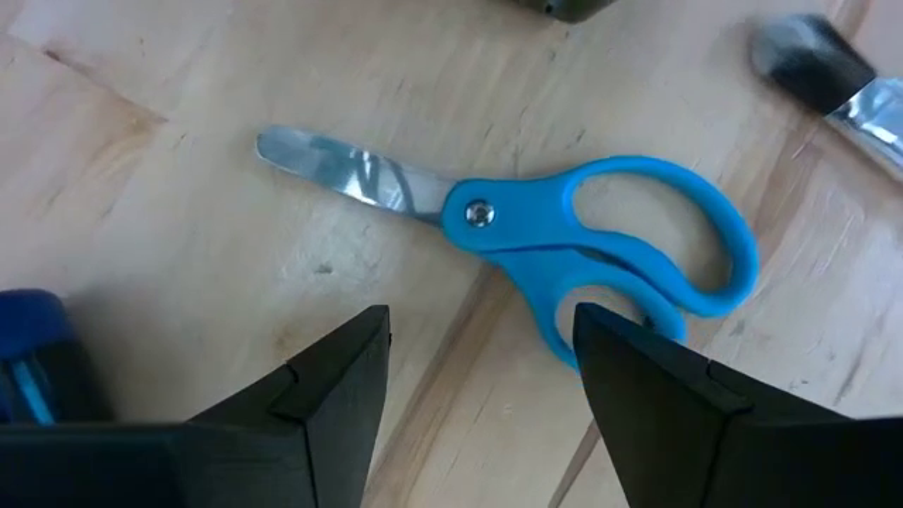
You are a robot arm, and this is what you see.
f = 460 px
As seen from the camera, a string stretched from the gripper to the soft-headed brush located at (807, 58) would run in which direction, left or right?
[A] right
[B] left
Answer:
[A] right
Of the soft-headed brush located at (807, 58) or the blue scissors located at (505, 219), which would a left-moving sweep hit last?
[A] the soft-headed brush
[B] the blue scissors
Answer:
[B] the blue scissors
